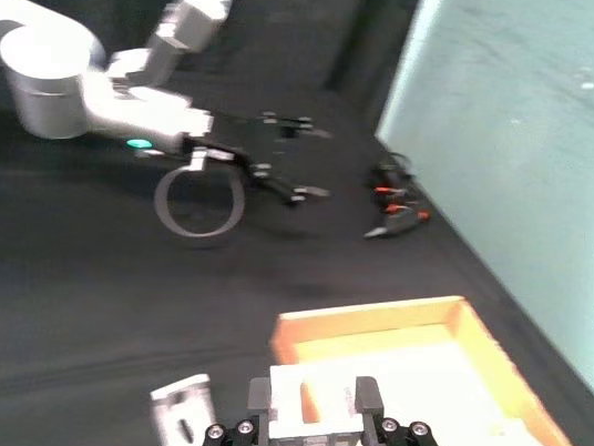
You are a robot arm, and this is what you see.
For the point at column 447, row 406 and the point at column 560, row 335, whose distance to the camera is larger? the point at column 560, row 335
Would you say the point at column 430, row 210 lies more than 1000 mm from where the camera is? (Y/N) N
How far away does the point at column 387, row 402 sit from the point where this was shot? 376 mm
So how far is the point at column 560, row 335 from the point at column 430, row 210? 367 mm
